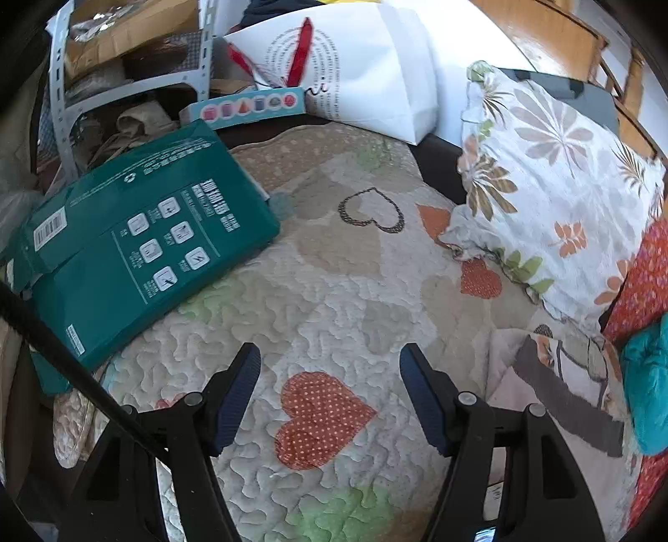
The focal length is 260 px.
farther of the point at x=149, y=115 and the point at x=528, y=332:
The point at x=149, y=115
farther from lens, the point at x=433, y=348 or the point at x=164, y=348:
The point at x=433, y=348
the point at x=252, y=101 distance from lens:
323 millimetres
the point at x=398, y=382 z distance from camera:
226 millimetres
